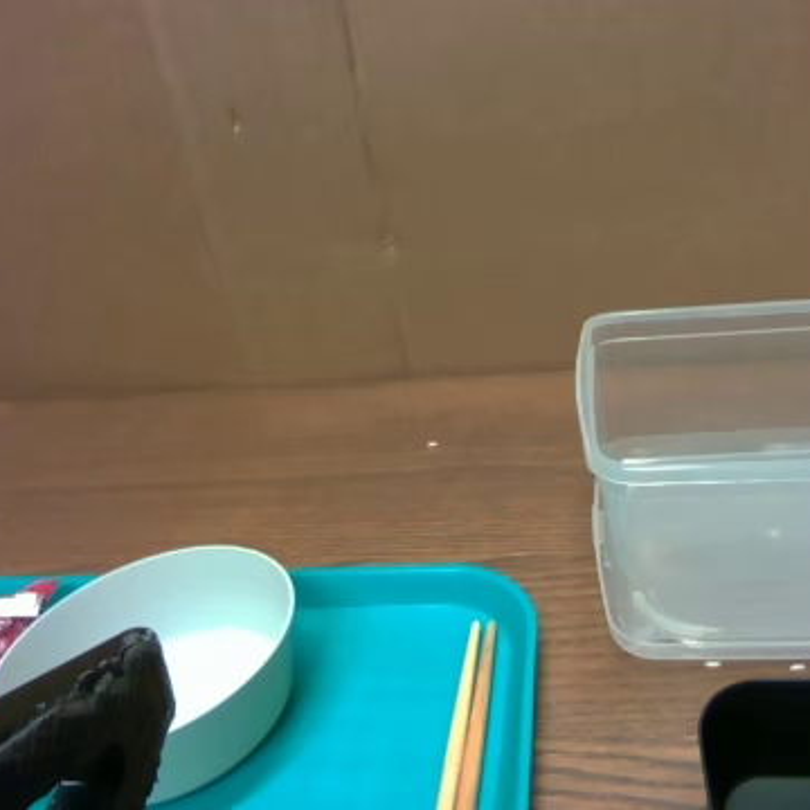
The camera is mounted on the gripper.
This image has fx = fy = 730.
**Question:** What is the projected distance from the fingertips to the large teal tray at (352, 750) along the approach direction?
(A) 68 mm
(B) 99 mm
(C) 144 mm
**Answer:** C

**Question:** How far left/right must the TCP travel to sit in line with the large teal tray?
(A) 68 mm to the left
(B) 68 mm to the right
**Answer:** A

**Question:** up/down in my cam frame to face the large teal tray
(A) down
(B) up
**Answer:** A

